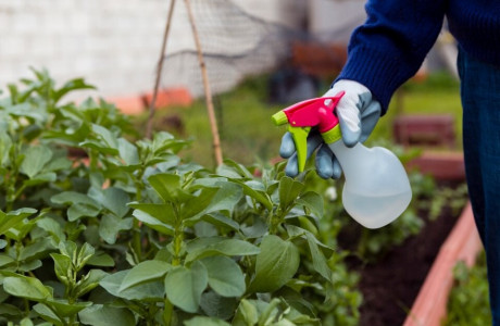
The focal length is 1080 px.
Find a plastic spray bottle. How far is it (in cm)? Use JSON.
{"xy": [357, 163], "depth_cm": 146.6}
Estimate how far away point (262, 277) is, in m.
1.257
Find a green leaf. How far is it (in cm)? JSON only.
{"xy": [219, 248], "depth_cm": 121.8}
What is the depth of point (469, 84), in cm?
161.4
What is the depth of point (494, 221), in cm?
159.7
